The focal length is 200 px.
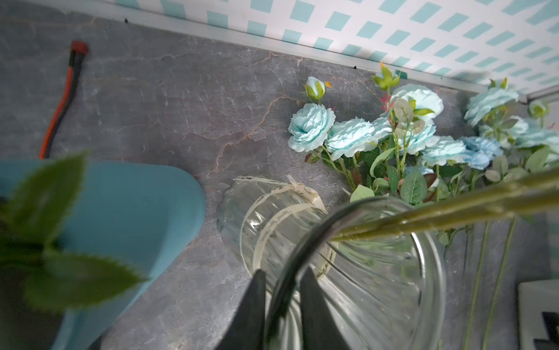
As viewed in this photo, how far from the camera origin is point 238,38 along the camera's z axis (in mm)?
298

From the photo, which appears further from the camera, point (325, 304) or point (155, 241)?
point (155, 241)

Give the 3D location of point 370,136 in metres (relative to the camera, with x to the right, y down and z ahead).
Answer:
(0.124, -0.044, 0.276)

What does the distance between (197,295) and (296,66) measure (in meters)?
0.342

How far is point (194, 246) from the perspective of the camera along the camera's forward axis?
0.836 feet

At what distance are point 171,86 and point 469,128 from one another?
1.947 ft

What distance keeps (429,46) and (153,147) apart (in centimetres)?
49.0

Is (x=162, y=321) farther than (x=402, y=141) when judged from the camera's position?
No

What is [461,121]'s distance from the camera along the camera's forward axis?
431 mm

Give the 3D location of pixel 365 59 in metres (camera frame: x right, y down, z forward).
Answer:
(0.156, -0.193, 0.367)

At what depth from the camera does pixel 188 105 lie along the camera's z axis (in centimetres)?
26.6

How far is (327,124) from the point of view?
0.261m

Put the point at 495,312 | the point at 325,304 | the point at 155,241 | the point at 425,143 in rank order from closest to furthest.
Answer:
1. the point at 325,304
2. the point at 155,241
3. the point at 425,143
4. the point at 495,312

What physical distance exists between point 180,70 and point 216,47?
0.197ft

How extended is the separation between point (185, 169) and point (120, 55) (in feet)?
0.508

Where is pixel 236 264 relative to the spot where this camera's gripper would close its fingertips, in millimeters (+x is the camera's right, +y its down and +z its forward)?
(-63, 72, 174)

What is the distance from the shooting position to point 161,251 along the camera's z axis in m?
0.102

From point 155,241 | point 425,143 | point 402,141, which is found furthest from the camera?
point 425,143

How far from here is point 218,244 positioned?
0.264 meters

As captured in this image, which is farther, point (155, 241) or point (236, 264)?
point (236, 264)

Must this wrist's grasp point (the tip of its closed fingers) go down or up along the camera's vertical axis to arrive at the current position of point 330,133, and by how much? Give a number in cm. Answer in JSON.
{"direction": "up", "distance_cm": 9.9}

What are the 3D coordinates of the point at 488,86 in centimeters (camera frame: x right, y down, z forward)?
(52.1, -19.6, 49.3)

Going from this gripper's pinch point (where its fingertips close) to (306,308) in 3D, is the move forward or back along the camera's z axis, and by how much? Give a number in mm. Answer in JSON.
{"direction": "back", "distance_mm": 26}

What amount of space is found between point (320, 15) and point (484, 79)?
0.471 metres

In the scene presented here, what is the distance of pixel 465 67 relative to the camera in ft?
1.402

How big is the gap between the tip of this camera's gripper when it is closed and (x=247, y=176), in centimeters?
19.7

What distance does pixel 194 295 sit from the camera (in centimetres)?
25.2
